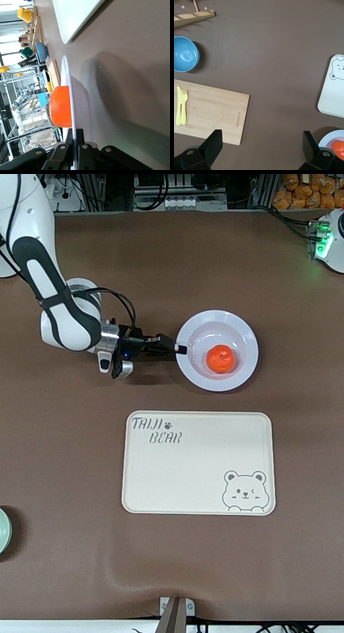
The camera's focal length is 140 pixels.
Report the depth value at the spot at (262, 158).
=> about 644 millimeters
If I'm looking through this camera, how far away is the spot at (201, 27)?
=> about 596 millimeters
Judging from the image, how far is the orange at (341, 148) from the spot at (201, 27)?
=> about 800 millimeters
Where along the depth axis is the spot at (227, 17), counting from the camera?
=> about 584 millimeters
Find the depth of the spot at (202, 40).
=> about 602 millimeters
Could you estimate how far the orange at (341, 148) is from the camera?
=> about 572 millimeters
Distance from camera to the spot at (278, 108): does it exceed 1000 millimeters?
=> no
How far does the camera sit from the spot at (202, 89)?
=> about 613 millimeters
